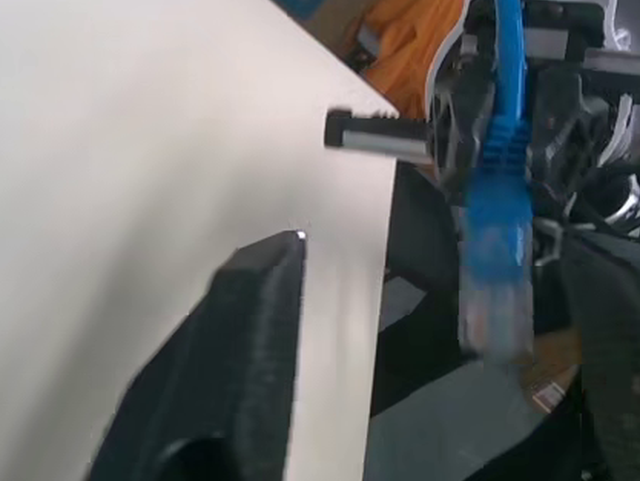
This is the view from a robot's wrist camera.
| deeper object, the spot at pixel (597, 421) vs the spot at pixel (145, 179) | The spot at pixel (145, 179). |
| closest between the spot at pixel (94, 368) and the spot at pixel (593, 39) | The spot at pixel (593, 39). |
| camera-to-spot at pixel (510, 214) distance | 10.7 centimeters. |
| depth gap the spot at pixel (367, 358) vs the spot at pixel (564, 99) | 21.1 centimeters. |
